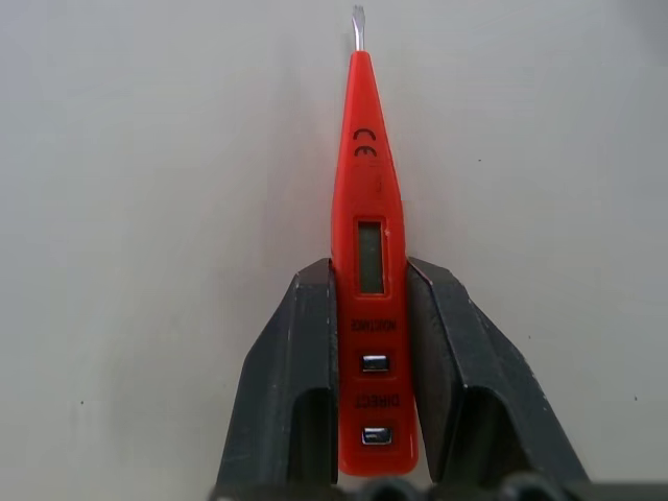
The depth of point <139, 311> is 0.096 metres.
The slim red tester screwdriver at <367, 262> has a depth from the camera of 0.088 metres.
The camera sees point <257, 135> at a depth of 0.110 metres.
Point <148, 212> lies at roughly 0.103 metres from the camera.
